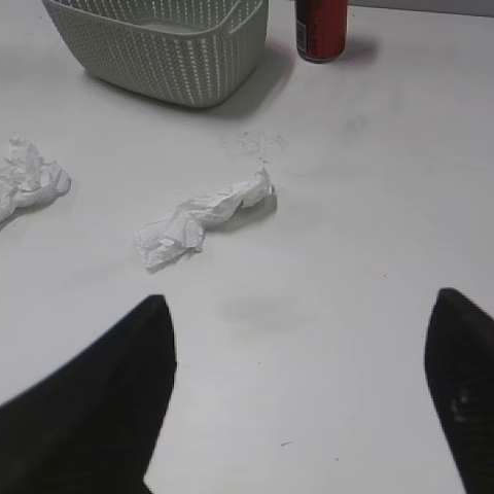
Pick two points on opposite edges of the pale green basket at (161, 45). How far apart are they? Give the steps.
Real size ≈ 19.3 cm
Edge pixels: (72, 54), (262, 54)
Size in pixels = 262 − 72 = 190 px
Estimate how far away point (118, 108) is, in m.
0.512
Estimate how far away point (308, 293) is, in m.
0.370
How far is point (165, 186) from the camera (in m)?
0.441
